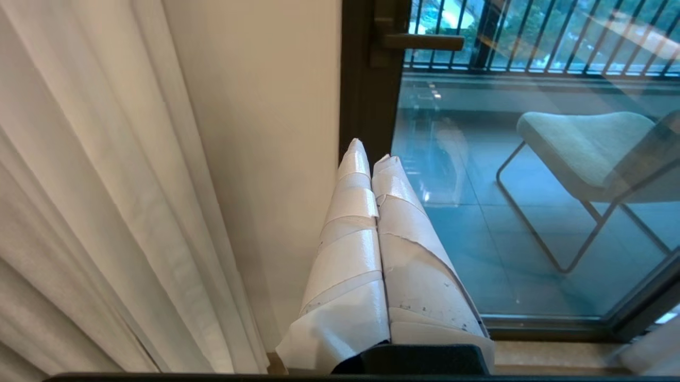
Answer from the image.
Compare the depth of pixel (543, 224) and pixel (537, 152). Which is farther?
pixel (543, 224)

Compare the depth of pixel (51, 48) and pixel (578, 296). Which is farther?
pixel (578, 296)

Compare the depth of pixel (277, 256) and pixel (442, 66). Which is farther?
pixel (277, 256)

